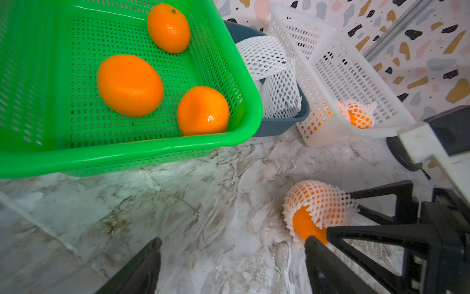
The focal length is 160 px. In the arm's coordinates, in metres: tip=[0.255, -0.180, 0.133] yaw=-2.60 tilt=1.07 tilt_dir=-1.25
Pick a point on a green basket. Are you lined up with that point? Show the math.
Green basket: pixel (62, 133)
Where the gripper would land if it went straight down: (193, 255)
Offset right in the picture ≈ -0.169 m
Offset up in the picture ≈ 0.116 m
Picture right, in the arm's axes = (cos(yaw), sin(yaw)) = (cos(-2.60), sin(-2.60)) = (-0.857, -0.516)
Picture up, in the arm's axes = (-sin(yaw), cos(yaw)) = (0.516, -0.857)
Move = offset right · picture right + offset up · picture up = -0.169 · (-0.857, -0.516) + 0.116 · (0.516, -0.857) = (0.205, -0.012) m
Goal = tip + move = (0.255, -0.180) + (0.205, -0.012) = (0.460, -0.192) m
Length of the move = √(0.205² + (-0.012)²) = 0.205 m
Lined up (within 0.02 m)? 0.205 ≥ 0.02, so no
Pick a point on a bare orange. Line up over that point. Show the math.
Bare orange: pixel (203, 106)
Where the gripper would land if it went straight down: (193, 255)
Offset right in the picture ≈ -0.019 m (measured in the arm's xy plane; from this camera angle, the point appears right of the landing spot)
Offset up in the picture ≈ 0.145 m
Picture right, in the arm's axes = (cos(yaw), sin(yaw)) = (cos(-2.60), sin(-2.60)) = (-0.857, -0.516)
Picture up, in the arm's axes = (-sin(yaw), cos(yaw)) = (0.516, -0.857)
Move = offset right · picture right + offset up · picture up = -0.019 · (-0.857, -0.516) + 0.145 · (0.516, -0.857) = (0.091, -0.114) m
Goal = tip + move = (0.255, -0.180) + (0.091, -0.114) = (0.346, -0.294) m
Length of the move = √(0.091² + (-0.114)²) = 0.146 m
Lined up already (within 0.02 m)? 0.146 ≥ 0.02, so no
